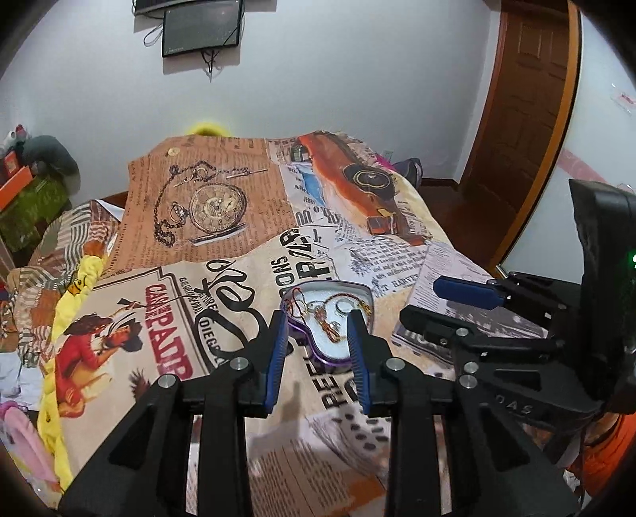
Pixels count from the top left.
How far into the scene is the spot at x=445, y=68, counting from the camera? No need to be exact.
1.18 m, roughly.
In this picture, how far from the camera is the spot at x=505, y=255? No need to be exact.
I'd estimate 1.04 m.
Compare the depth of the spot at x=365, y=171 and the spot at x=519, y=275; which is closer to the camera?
It looks like the spot at x=519, y=275 is nearer.
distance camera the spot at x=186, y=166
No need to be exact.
Approximately 0.49 m.
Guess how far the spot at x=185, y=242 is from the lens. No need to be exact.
It's roughly 0.42 m from the lens.
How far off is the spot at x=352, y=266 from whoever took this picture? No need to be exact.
It's 0.32 m away.
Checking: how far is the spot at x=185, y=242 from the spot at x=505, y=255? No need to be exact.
1.41 m
